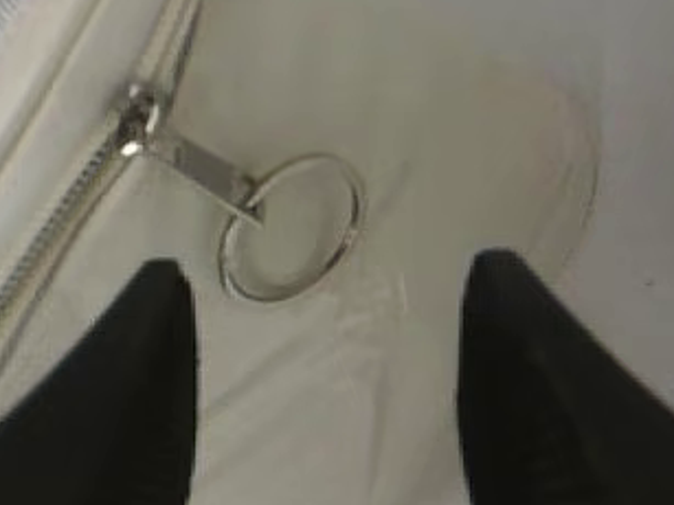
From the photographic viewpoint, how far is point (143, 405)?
0.097 metres

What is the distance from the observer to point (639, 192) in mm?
183

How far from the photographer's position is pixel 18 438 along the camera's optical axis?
3.36 inches

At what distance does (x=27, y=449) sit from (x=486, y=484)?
0.159 feet

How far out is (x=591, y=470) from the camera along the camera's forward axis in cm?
8.0

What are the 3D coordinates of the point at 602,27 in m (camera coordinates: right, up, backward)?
(0.049, 0.041, -0.193)

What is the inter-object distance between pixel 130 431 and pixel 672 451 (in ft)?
0.143

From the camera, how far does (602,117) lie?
190 millimetres

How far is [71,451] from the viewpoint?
0.084 meters

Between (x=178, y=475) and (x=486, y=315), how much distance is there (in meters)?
0.036

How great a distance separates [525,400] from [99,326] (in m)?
0.040

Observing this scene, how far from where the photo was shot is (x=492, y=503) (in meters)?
0.110

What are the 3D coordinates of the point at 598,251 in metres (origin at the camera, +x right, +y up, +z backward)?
(0.045, 0.000, -0.186)

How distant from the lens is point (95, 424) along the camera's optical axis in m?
0.087

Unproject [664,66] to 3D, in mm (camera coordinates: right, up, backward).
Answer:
(57, 32, -185)

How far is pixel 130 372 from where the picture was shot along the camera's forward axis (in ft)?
0.310
